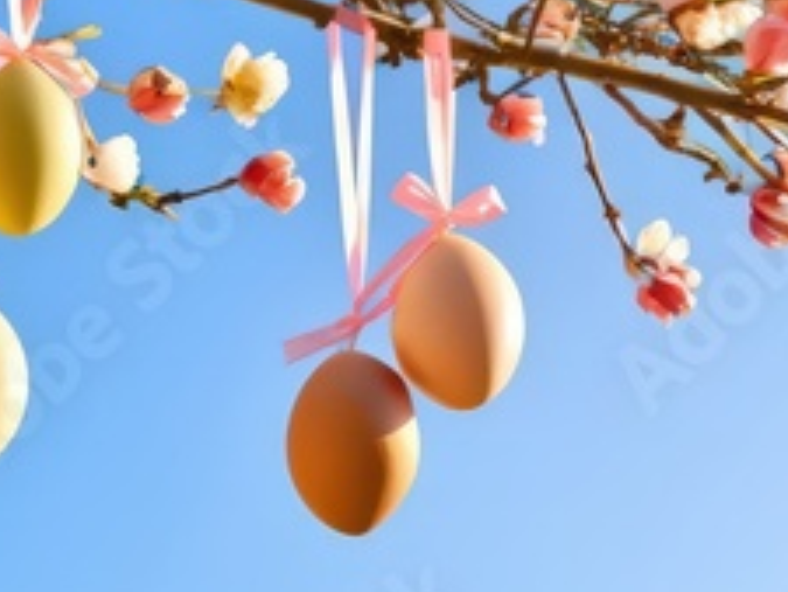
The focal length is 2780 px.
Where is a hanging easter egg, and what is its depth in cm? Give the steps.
Location: (351, 443)
Edge pixels: (351, 530), (355, 352)
Apparent size = sqrt((355 - 351)**2 + (530 - 352)**2) = 178 px
Physical size ~ 5.8 cm
Distance from the camera = focal length * physical size / apparent size = 2780 * 5.8 / 178 = 90.6 cm
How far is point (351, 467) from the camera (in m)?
0.91
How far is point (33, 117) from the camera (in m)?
0.90
